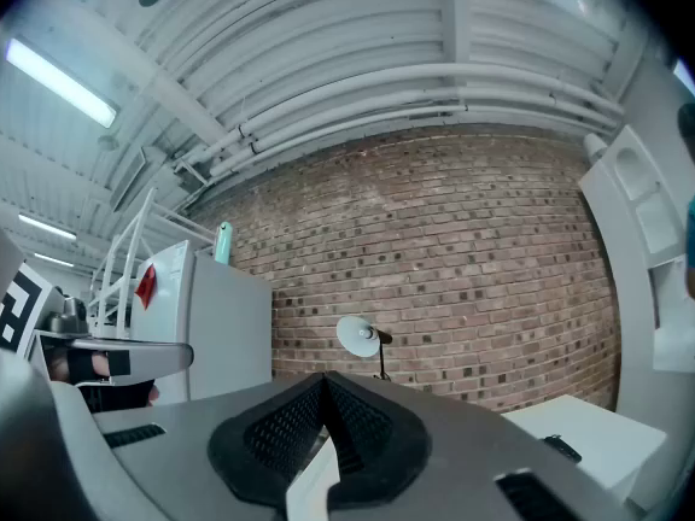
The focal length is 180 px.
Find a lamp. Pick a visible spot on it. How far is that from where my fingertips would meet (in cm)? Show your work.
Where the fingertips would meet: at (319, 364), depth ≈ 10.7 cm
Lamp: at (360, 338), depth ≈ 57.8 cm
Ahead = object depth − fingertip depth = 57.8 − 10.7 = 47.1 cm
Right of the fingertips ≈ 10.3 cm
Down from the fingertips ≈ 14.1 cm
Total distance = √(ahead² + right² + down²) = √(47.1² + 10.3² + 14.1²) = 50.2 cm
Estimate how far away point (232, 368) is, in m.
0.647
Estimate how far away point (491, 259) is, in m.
0.718
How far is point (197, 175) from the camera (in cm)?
118.2
